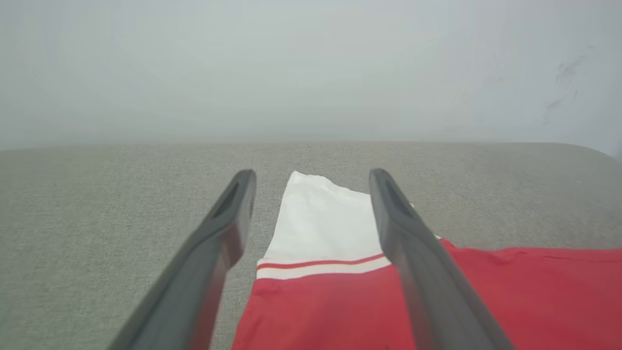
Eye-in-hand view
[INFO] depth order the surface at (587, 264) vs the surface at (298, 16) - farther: surface at (298, 16)
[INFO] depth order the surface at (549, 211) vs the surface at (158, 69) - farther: surface at (158, 69)
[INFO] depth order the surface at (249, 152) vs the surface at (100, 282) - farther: surface at (249, 152)
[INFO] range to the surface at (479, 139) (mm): 704
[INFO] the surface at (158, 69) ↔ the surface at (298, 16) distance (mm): 247
